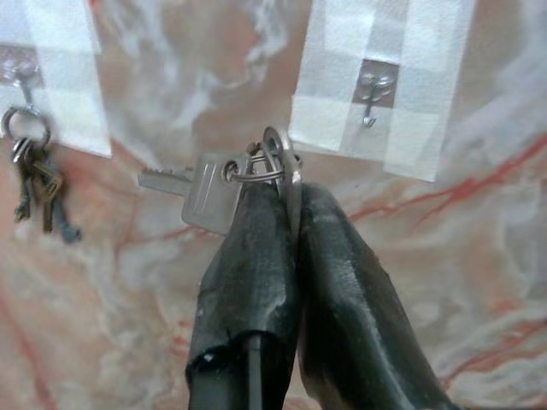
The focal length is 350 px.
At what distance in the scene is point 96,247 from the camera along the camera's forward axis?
27.6 centimetres

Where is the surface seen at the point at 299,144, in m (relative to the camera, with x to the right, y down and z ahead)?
(0.018, -0.036, 0.227)

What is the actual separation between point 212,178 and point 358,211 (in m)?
0.154

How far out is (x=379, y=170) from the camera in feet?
0.754

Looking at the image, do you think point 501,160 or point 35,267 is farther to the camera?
point 35,267

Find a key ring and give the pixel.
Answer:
(278, 162)

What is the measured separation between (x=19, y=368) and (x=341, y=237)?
433 millimetres

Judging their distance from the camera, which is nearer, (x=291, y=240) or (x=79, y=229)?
(x=291, y=240)

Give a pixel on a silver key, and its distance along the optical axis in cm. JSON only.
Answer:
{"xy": [205, 194], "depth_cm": 11.6}

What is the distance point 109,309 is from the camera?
306mm

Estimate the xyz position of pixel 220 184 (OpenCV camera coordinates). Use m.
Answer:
(-0.017, -0.005, 0.112)

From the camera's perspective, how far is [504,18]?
19.0 centimetres

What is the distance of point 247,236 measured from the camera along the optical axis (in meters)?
0.066

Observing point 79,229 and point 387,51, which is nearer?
point 387,51

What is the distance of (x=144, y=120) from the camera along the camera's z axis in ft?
0.744

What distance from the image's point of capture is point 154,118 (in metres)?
0.225

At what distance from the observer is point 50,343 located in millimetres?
334

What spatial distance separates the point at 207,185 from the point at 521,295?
0.280 meters

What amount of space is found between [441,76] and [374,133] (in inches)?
1.97
